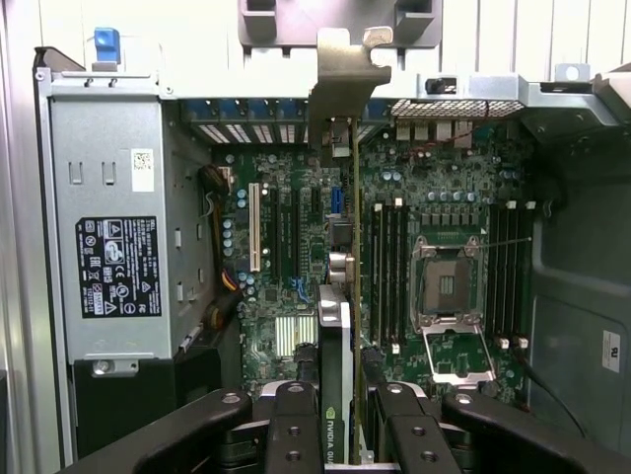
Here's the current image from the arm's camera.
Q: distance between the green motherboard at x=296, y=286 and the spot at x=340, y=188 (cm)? 10.9 cm or so.
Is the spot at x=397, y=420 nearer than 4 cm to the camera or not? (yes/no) no
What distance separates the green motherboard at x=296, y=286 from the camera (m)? 0.395 m or so.
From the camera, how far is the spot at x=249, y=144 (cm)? 38.1 cm from the camera.
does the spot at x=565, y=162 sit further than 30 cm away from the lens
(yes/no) yes
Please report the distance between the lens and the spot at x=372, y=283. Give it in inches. 15.7 in, roughly.
